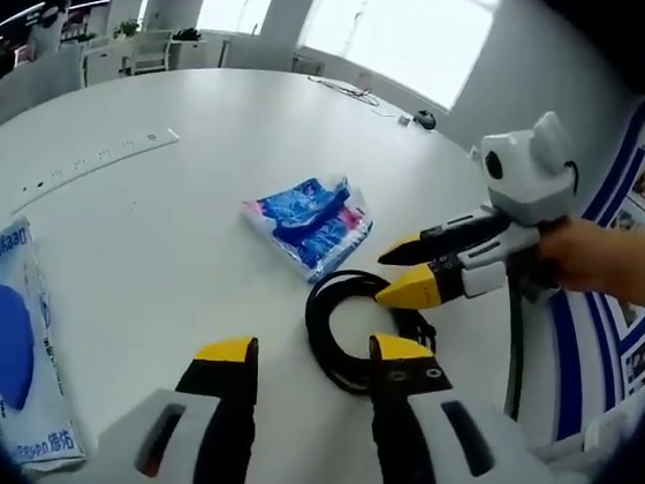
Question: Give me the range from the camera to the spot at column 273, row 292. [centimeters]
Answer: 19.6 centimeters

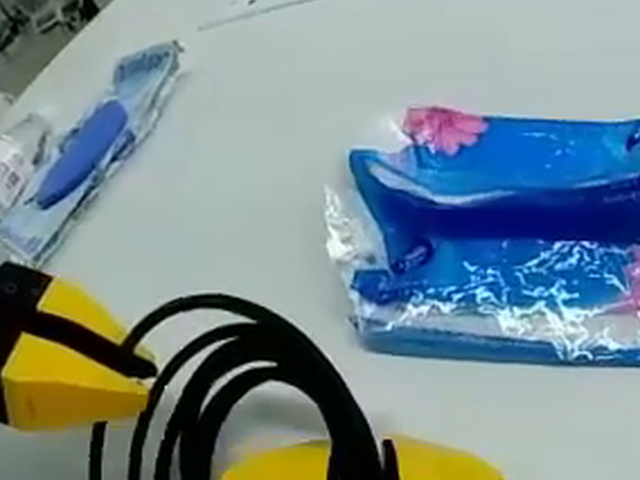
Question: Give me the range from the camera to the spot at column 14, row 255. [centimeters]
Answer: 29.7 centimeters

